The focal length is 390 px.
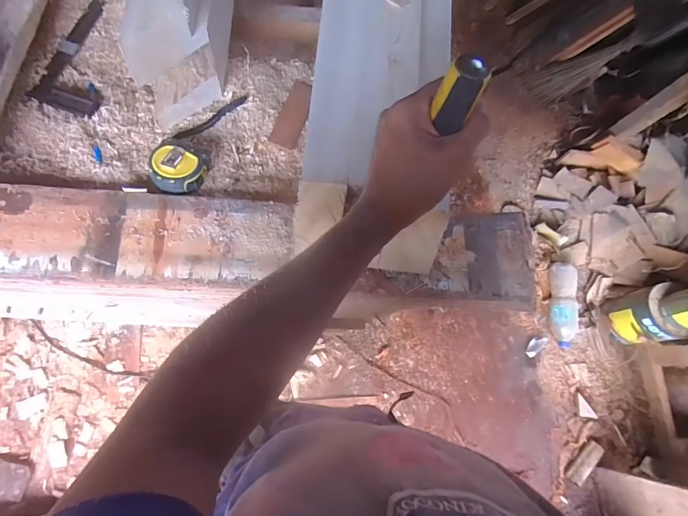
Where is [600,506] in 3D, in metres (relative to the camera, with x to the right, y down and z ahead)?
(0.768, 0.754, 1.270)

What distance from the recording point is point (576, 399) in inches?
53.96

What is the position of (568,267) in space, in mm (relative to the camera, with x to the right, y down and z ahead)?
(751, 30, 1409)

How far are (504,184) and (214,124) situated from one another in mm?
1301

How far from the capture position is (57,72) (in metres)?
0.535

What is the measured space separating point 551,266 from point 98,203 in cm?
145.8

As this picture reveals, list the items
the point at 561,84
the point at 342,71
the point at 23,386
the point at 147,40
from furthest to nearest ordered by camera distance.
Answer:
1. the point at 561,84
2. the point at 23,386
3. the point at 342,71
4. the point at 147,40

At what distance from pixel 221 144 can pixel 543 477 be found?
1.380 meters

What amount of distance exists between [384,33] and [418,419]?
3.606 feet

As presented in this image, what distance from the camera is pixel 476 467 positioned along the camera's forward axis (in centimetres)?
34.7

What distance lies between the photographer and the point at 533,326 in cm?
141.9

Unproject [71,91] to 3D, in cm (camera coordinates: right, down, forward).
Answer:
(-38.9, -23.7, 52.6)

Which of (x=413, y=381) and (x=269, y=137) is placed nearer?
(x=269, y=137)

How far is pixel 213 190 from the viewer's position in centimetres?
51.3

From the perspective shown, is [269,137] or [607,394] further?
[607,394]

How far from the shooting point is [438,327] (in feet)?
4.465

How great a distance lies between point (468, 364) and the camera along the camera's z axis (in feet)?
4.445

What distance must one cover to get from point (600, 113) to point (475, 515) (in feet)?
6.372

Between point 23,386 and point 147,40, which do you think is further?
point 23,386

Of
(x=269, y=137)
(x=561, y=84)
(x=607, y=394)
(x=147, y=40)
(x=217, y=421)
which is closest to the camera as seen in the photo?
(x=217, y=421)

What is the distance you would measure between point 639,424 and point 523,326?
46.4 cm

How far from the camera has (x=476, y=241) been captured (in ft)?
1.762

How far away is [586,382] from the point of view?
140.0 centimetres
